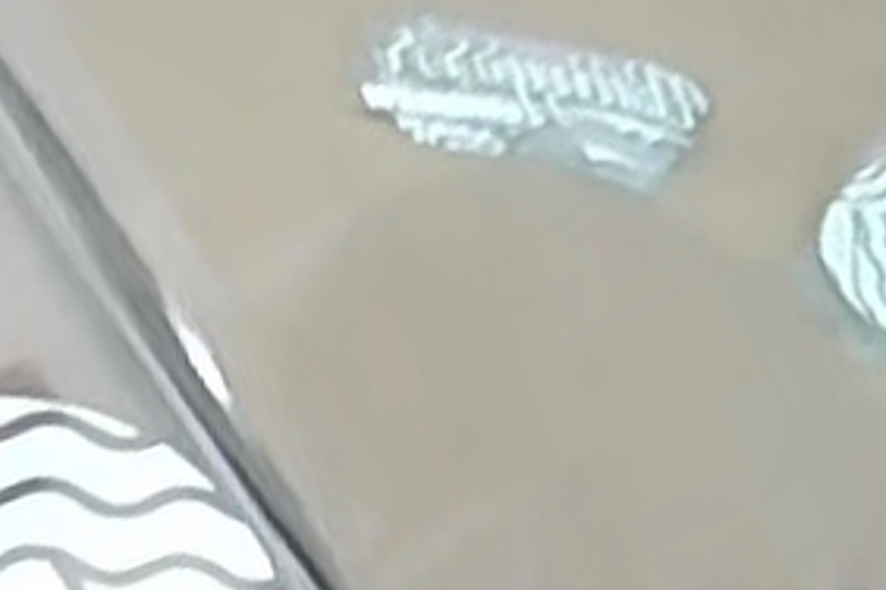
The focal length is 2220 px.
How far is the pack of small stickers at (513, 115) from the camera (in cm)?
74.0
